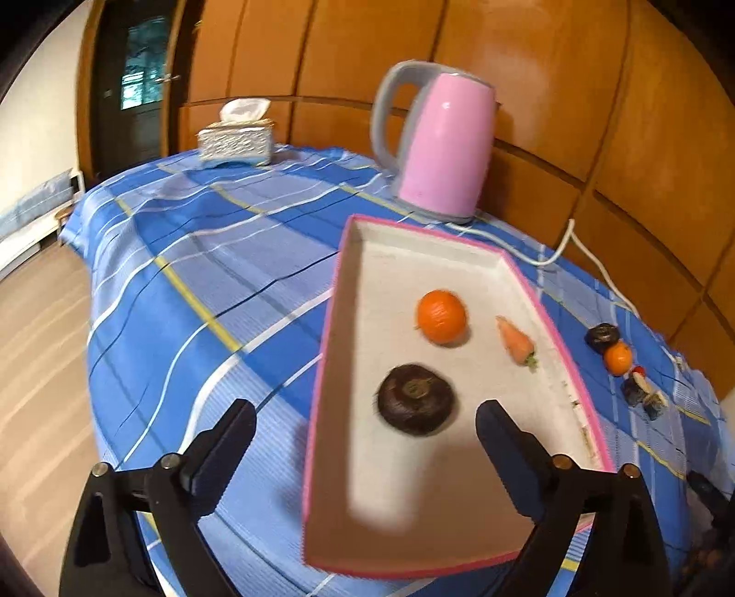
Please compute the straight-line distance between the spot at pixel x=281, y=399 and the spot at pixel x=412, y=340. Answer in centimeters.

about 10.4cm

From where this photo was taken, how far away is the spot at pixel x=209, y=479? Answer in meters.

about 0.064m

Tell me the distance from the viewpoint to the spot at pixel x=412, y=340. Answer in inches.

about 8.2in

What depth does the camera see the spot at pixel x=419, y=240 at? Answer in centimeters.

about 30.2cm

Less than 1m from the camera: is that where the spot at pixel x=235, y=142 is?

yes

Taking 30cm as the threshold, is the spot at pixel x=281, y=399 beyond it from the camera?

no

